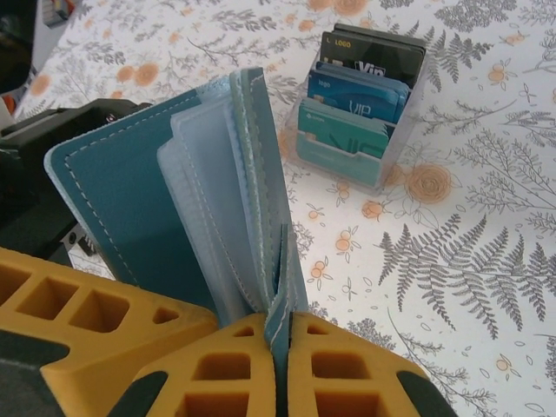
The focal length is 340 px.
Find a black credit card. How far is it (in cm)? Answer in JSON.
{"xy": [380, 56], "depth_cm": 30.2}
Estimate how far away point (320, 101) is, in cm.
33.6
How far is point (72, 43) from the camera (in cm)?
57.2
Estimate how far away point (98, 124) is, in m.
0.166
